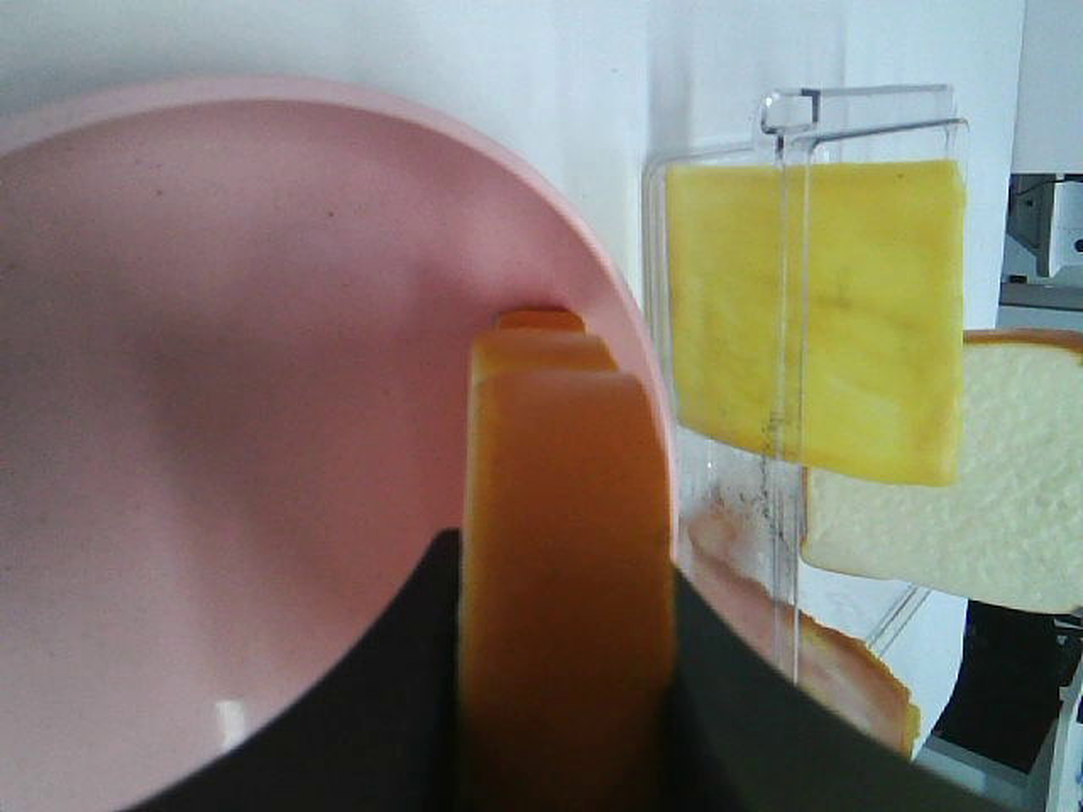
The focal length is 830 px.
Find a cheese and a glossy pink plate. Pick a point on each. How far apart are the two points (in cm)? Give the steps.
Cheese: pixel (874, 398), depth ≈ 21.1 cm
Glossy pink plate: pixel (254, 269), depth ≈ 14.7 cm
Offset across the image ≈ 13.7 cm
Depth offset = 21.1 - 14.7 = 6.4 cm
Straight-line distance = √(offset across the image² + depth offset²) = √(13.7² + 6.4²) = 15.1 cm
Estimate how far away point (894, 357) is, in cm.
20.5
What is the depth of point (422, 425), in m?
0.18
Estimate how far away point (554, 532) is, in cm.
7.9
